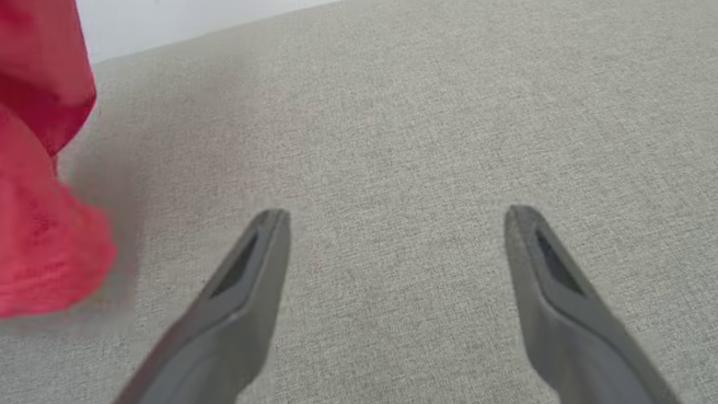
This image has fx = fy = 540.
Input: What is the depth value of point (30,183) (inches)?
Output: Point (30,183) sits about 9.1 in away.
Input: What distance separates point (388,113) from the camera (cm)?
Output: That's 33.8 cm.
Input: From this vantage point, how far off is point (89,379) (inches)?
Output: 10.0 in or so.
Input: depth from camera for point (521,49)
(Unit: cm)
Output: About 36.5 cm.
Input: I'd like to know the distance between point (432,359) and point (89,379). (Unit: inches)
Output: Roughly 6.2 in.
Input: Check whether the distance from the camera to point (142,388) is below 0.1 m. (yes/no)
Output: Yes.
